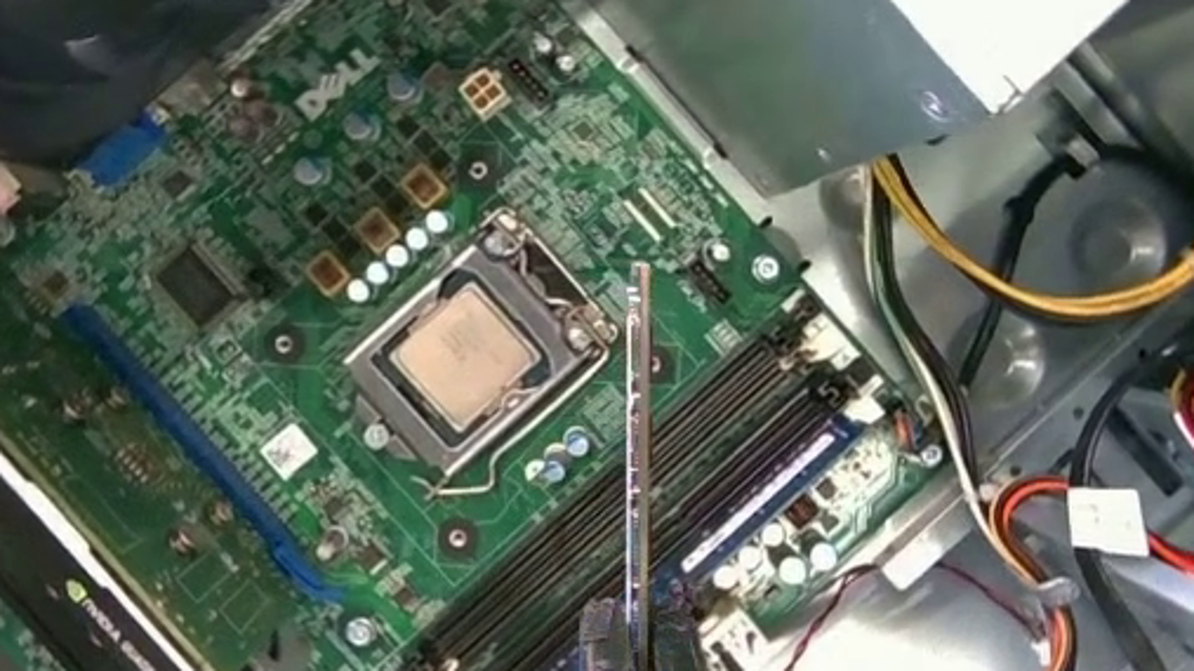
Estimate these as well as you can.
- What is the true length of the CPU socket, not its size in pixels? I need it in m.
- 0.070 metres.
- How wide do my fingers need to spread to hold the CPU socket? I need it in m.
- 0.049 metres.
